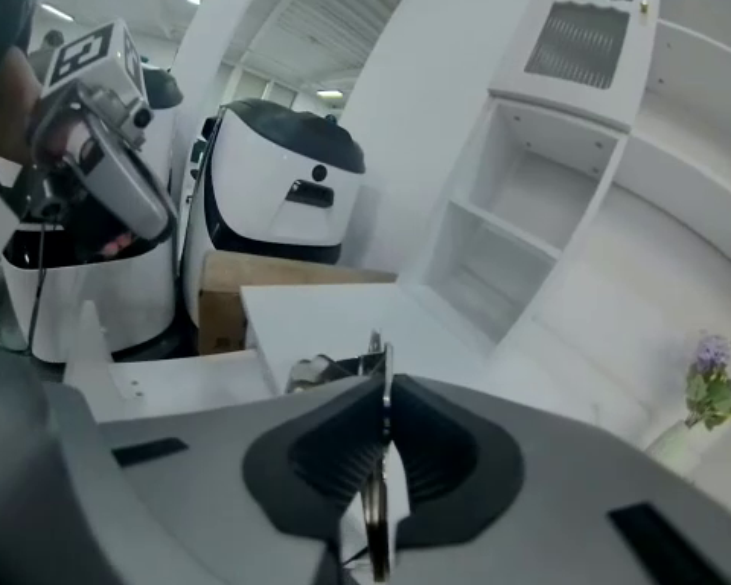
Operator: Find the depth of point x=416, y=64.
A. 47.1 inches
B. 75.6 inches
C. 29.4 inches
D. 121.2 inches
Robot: C
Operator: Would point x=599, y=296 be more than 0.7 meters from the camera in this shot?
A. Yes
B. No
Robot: B
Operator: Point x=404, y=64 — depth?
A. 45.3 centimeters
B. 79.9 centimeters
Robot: B
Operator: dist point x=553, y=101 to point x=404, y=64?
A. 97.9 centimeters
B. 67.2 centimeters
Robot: A
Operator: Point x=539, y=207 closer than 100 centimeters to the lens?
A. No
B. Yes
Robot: B
